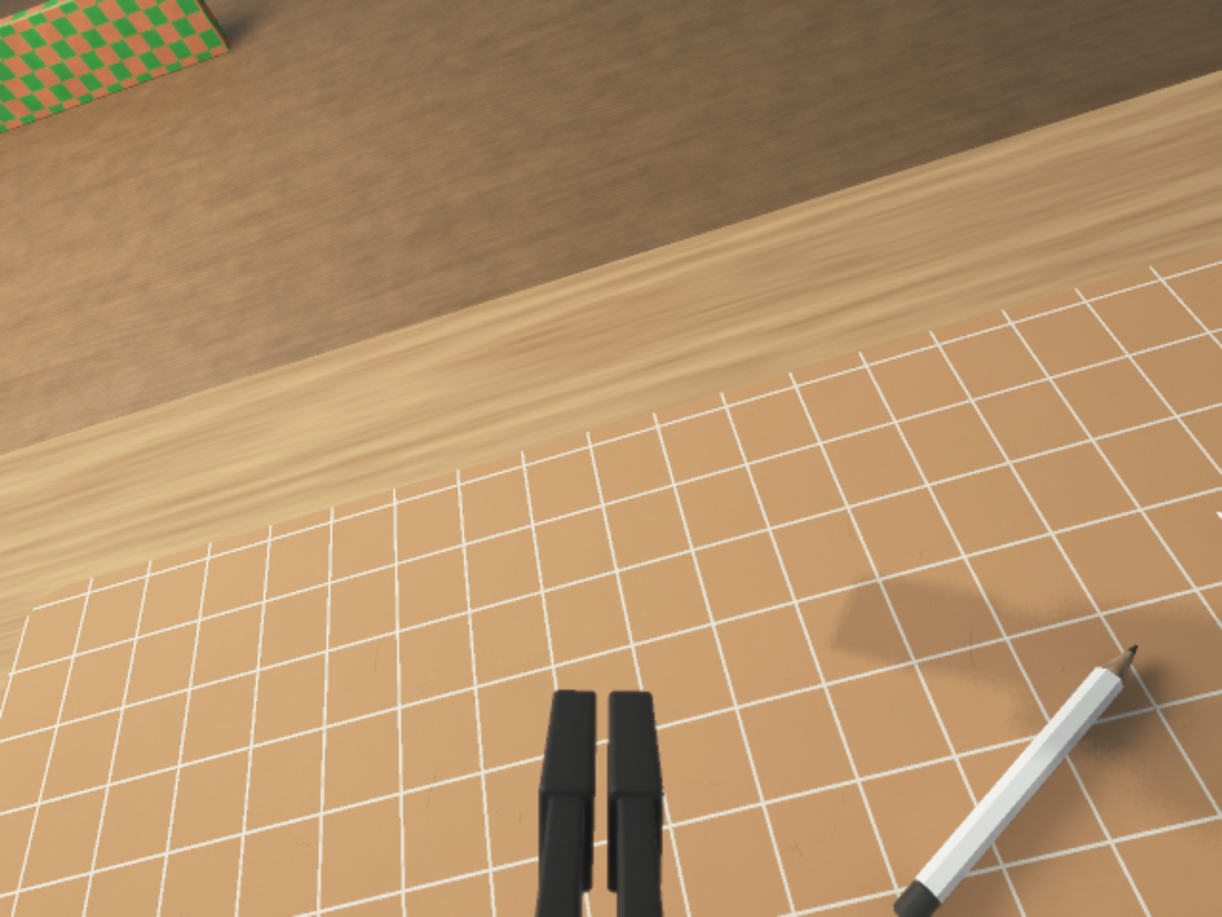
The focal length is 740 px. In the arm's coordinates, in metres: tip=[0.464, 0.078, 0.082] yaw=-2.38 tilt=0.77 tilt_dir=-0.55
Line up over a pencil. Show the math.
Pencil: at (1012, 789)
Spot straight below the gripper: (672, 799)
Error right in the image ≈ 0.086 m
Error up in the image ≈ -0.001 m
Image right, in the arm's axes = (cos(yaw), sin(yaw)) = (cos(-2.38), sin(-2.38)) = (-0.724, -0.690)
Image up, in the arm's axes = (-sin(yaw), cos(yaw)) = (0.690, -0.724)
Move = error right × image right + error up × image up = 0.086 × (-0.724, -0.690) + (-0.001) × (0.690, -0.724) = (-0.063, -0.059) m
New position = tip + move = (0.464, 0.078) + (-0.063, -0.059) = (0.401, 0.019) m
Length of the move = √((-0.063)² + (-0.059)²) = 0.086 m
Lined up to begin with (within 0.02 m)? 0.086 ≥ 0.02, so no
